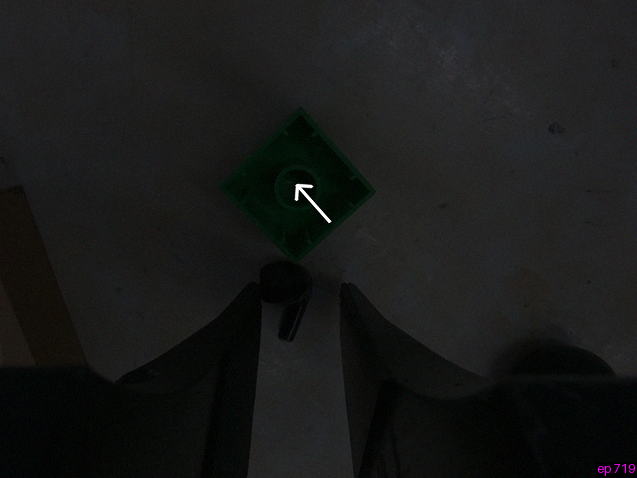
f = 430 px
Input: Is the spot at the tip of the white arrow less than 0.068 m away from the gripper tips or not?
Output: yes
